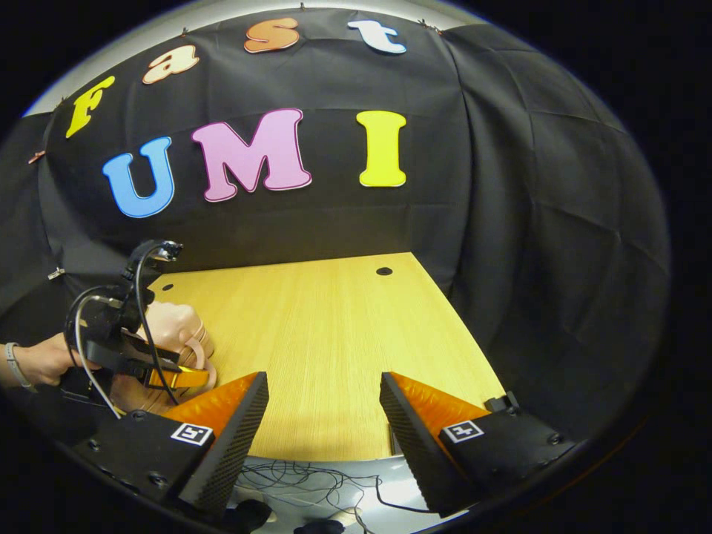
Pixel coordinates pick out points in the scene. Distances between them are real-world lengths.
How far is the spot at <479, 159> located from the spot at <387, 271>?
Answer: about 0.594 m
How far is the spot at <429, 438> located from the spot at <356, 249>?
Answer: about 0.823 m
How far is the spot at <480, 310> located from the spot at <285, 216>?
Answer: about 0.872 m
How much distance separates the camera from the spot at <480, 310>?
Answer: about 0.891 m
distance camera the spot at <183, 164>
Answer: about 0.539 m
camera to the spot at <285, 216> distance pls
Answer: about 0.748 m
